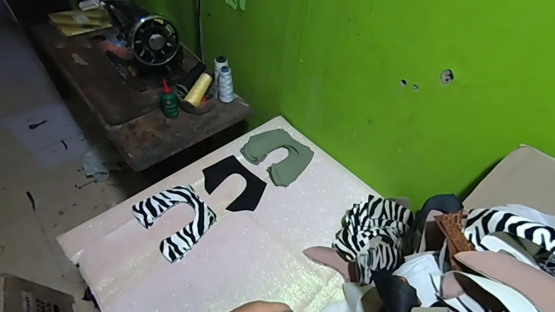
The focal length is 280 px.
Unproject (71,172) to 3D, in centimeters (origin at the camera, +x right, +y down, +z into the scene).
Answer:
(-107.9, 8.6, 149.3)

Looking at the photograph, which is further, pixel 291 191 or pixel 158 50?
pixel 158 50

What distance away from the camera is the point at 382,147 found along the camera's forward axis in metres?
0.65

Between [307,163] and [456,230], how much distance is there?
368 mm

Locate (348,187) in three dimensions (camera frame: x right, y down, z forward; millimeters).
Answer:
(183, 80, 729)

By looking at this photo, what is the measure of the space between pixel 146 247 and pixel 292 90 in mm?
519

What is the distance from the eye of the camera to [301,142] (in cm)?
79.5

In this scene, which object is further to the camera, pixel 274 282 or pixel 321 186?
pixel 321 186

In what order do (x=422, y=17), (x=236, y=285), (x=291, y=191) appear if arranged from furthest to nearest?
1. (x=291, y=191)
2. (x=236, y=285)
3. (x=422, y=17)

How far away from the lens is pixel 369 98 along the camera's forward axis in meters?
0.61

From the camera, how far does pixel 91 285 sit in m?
0.53

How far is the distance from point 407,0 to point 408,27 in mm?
41

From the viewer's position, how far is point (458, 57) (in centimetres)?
44.9

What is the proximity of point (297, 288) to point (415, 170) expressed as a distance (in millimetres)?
347

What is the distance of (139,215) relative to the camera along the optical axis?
61.2 cm

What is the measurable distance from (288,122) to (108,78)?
58.0cm

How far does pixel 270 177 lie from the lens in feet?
2.35

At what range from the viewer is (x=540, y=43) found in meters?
0.38

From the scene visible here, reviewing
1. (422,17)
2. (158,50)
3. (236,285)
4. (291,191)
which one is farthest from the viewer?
(158,50)

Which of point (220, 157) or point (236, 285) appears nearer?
point (236, 285)

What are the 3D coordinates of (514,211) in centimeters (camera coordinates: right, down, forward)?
(37.6, 8.8, 45.2)

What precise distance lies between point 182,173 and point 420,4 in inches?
23.29

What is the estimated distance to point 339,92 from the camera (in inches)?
26.51
